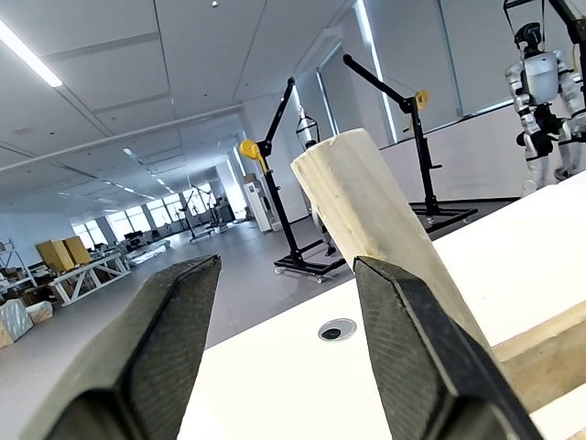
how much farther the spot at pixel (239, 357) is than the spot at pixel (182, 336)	14.1 in.
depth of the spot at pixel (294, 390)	12.9 in.
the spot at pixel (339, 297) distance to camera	19.9 in.
